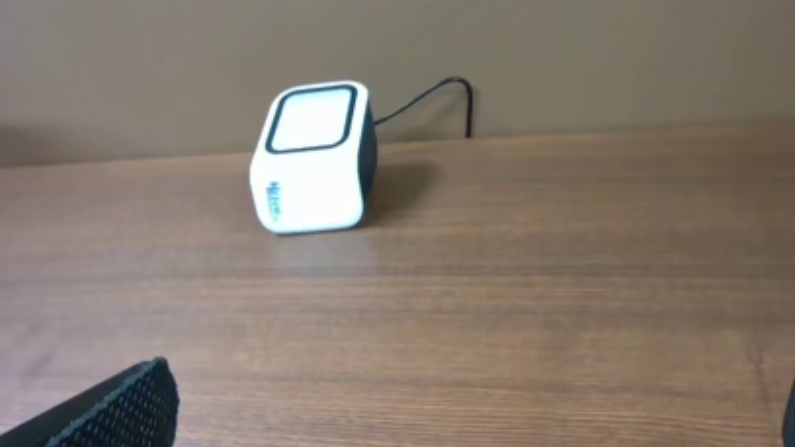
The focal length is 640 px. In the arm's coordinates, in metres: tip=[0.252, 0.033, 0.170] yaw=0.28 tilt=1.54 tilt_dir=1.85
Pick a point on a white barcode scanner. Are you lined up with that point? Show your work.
White barcode scanner: pixel (315, 161)
Where the gripper would land, going straight down: below the image
Error right in the image ≈ -0.147 m
Error up in the image ≈ 0.375 m
Image right, in the arm's axes = (cos(yaw), sin(yaw)) = (cos(0.28), sin(0.28)) = (0.961, 0.276)
Image up, in the arm's axes = (-sin(yaw), cos(yaw)) = (-0.276, 0.961)
Move = error right * image right + error up * image up = -0.147 * (0.961, 0.276) + 0.375 * (-0.276, 0.961) = (-0.245, 0.320) m
New position = tip + move = (0.252, 0.033) + (-0.245, 0.320) = (0.007, 0.353) m
Length of the move = sqrt((-0.245)^2 + 0.320^2) = 0.403 m
Lined up (within 0.02 m)? 0.403 >= 0.02, so no
